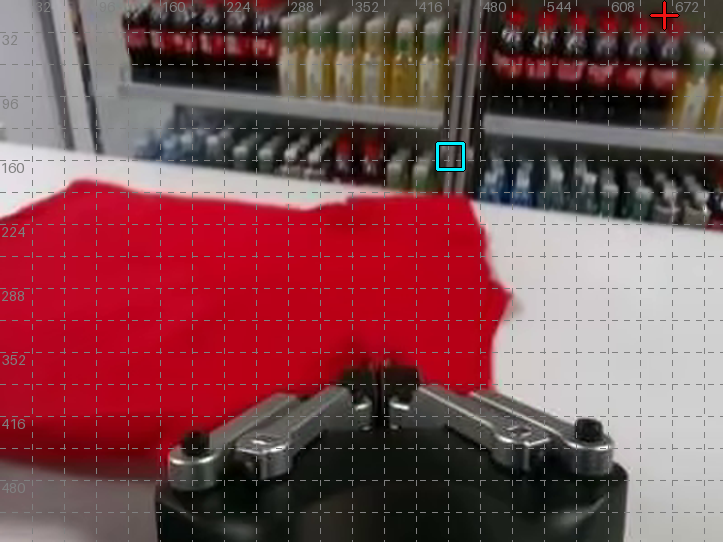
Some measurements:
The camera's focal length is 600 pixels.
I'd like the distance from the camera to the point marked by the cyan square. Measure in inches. The z-distance from the camera to the point marked by the cyan square is 56.5 inches.
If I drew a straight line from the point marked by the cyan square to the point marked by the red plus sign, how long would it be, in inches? The point marked by the cyan square and the point marked by the red plus sign are 24.8 inches apart.
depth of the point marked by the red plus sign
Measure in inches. The distance between the lens and the point marked by the red plus sign is 56.3 inches.
